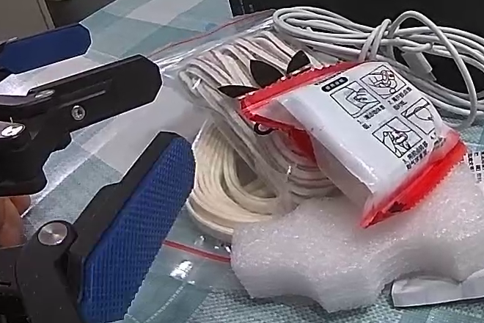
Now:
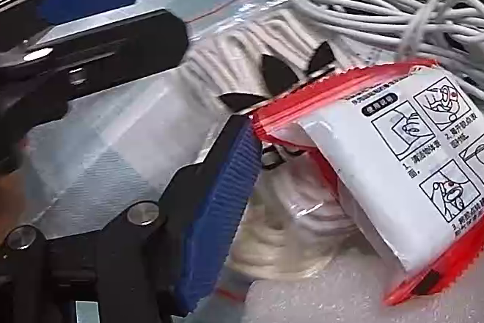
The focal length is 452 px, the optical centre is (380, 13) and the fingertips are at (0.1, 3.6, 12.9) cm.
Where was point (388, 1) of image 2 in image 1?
[347, 27]
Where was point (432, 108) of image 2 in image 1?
[375, 85]
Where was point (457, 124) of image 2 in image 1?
[396, 95]
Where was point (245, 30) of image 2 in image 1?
[235, 44]
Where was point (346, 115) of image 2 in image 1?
[313, 94]
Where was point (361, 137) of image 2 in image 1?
[326, 106]
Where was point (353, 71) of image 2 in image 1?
[321, 69]
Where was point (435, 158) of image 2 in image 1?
[382, 116]
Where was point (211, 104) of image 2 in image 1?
[210, 95]
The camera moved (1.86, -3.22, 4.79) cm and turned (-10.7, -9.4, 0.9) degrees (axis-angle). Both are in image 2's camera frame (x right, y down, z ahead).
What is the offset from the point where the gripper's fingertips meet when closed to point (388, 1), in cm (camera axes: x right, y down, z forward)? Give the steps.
Match in image 1: (347, 27)
Lens distortion: small
Without the rotation = (347, 27) rotated by (10.7, 9.4, -0.9) degrees = (421, -58)
Disparity in y = -58 − 1 = -59 px
Pixels from centre = -58 − 13 = -71 px
Depth = (focal length × move down − pixels from centre × move ahead) ÷ disparity = (452 × (-3.22) − (-71) × 4.79) ÷ (-59) = (-1455.44 − (-340.09)) ÷ (-59) = -1115.35 ÷ (-59) = 18.9 cm
Right of the camera = (x − centre x) × depth ÷ focal length = (388 − 380) × 18.9 ÷ 452 = 0.3 cm
Down from the camera = (y − centre y) × depth ÷ focal length = (1 − 13) × 18.9 ÷ 452 = -0.5 cm
From the fingertips = (right, down, depth) − fingertips = (0.3, -0.5, 18.9) − (0.1, 3.6, 12.9) = (0.2, -4.1, 6.0) cm
Is that point where the fingertips would close? no
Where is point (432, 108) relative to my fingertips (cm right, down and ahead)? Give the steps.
Match in image 1: (375, 85)
Lens distortion: small
Without the rotation = (375, 85) rotated by (10.7, 9.4, -0.9) degrees = (450, 0)
Disparity in y = 0 − 108 = -108 px
Pixels from centre = 0 − 13 = -13 px
Depth = (focal length × move down − pixels from centre × move ahead) ÷ disparity = (452 × (-3.22) − (-13) × 4.79) ÷ (-108) = (-1455.44 − (-62.27)) ÷ (-108) = -1393.17 ÷ (-108) = 12.9 cm
Right of the camera = (x − centre x) × depth ÷ focal length = (432 − 380) × 12.9 ÷ 452 = 1.5 cm
Down from the camera = (y − centre y) × depth ÷ focal length = (108 − 13) × 12.9 ÷ 452 = 2.7 cm
From the fingertips = (right, down, depth) − fingertips = (1.5, 2.7, 12.9) − (0.1, 3.6, 12.9) = (1.4, -0.9, 0.0) cm
Is that point where the fingertips would close? yes
